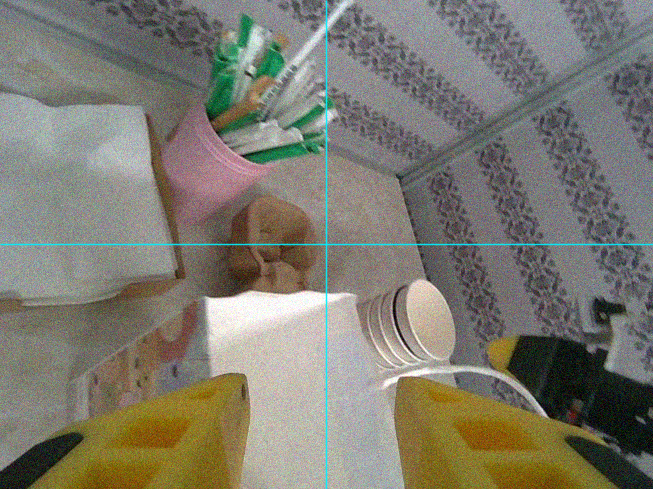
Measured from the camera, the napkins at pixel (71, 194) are 0.377 meters away.
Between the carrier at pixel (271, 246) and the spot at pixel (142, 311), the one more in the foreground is the spot at pixel (142, 311).
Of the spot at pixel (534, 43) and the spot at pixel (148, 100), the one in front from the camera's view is the spot at pixel (148, 100).
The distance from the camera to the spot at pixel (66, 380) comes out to 0.364 meters.
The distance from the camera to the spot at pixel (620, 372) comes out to 0.678 meters.
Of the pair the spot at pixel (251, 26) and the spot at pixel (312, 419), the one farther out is the spot at pixel (251, 26).
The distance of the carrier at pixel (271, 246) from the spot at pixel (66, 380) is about 0.276 meters.
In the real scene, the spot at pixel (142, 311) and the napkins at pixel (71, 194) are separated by 0.139 meters, point to point.
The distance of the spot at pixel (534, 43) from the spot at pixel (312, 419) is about 0.741 meters.
